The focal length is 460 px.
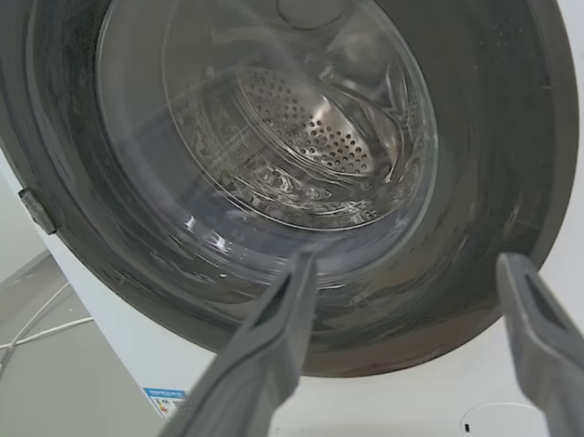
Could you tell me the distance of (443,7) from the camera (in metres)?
0.28

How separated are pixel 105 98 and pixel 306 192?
0.636ft

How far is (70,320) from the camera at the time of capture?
1258 mm

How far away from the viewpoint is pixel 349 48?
1.215 ft

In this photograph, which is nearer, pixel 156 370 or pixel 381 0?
pixel 381 0

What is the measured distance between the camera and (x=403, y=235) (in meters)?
0.40

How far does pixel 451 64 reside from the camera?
29.8 cm

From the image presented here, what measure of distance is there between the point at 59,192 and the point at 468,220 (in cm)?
38.4

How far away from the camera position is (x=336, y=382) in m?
0.56

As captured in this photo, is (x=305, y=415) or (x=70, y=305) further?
(x=70, y=305)

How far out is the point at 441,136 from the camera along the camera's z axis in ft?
1.11

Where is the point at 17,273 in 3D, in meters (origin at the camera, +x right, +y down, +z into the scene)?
(-0.716, 0.150, 1.400)

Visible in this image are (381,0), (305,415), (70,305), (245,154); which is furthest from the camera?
(70,305)

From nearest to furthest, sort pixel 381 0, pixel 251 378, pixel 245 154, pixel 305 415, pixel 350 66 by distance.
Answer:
pixel 251 378
pixel 381 0
pixel 350 66
pixel 245 154
pixel 305 415

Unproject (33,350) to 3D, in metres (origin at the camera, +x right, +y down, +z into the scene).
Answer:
(-0.580, 0.303, 1.185)

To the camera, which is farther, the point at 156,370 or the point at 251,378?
the point at 156,370

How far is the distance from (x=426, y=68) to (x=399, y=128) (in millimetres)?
80

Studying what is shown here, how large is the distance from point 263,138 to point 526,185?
10.14 inches

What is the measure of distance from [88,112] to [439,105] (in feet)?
1.01

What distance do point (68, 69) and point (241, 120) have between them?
0.14m

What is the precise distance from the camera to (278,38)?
397 millimetres

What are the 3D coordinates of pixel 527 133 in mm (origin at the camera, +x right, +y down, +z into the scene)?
(154, -58, 283)

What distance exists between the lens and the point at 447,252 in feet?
1.22
